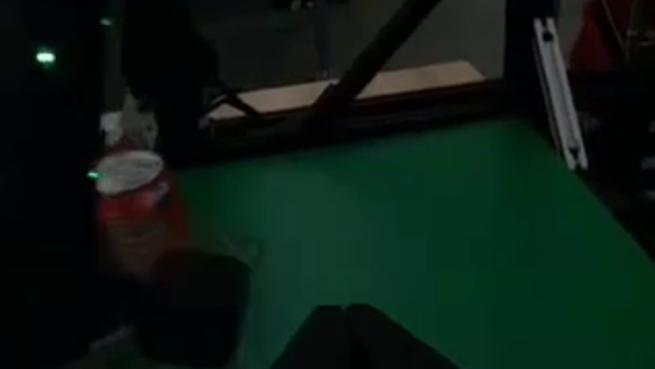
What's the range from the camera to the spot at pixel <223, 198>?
approx. 641 mm

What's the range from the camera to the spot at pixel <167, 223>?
approx. 484 mm

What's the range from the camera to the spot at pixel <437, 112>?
approx. 732 mm

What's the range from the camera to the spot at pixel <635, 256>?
approx. 513 mm

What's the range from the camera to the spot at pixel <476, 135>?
approx. 701 mm

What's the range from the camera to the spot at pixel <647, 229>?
approx. 542 mm

